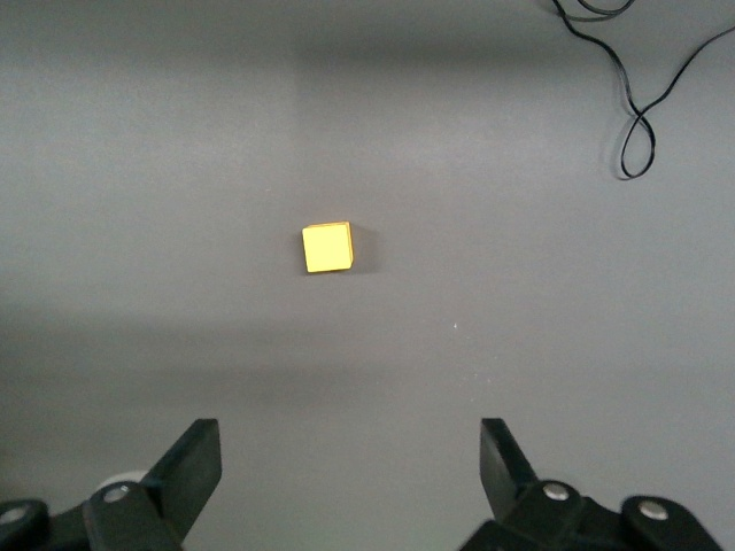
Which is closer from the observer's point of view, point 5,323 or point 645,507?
point 645,507

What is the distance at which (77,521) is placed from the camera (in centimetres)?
10.2

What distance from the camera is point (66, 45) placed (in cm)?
51.0

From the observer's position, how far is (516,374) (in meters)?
0.575

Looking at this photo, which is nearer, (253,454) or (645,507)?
(645,507)

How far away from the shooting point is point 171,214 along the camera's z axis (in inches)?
21.34

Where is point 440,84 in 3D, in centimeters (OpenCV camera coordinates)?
(8.1, -22.5, 51.6)

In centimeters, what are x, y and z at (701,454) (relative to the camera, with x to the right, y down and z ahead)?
(44.5, 23.8, 59.3)

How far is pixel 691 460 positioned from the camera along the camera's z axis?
0.595m

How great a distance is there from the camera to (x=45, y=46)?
1.674 ft

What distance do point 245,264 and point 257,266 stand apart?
1.6 centimetres

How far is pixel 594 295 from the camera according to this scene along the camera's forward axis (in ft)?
1.827

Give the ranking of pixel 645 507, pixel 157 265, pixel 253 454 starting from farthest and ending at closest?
pixel 253 454 > pixel 157 265 > pixel 645 507

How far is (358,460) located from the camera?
0.597 meters

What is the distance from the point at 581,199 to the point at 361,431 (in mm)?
406

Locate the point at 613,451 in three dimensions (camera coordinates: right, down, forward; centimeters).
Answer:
(32.8, 23.5, 59.3)

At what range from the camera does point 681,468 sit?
0.597 metres

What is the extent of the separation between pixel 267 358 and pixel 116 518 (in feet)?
1.594

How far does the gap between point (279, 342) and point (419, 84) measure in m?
0.358

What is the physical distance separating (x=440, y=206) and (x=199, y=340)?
349mm

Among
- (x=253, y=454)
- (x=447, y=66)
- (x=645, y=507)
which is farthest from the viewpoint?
(x=253, y=454)

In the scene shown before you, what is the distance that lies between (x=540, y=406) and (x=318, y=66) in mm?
508
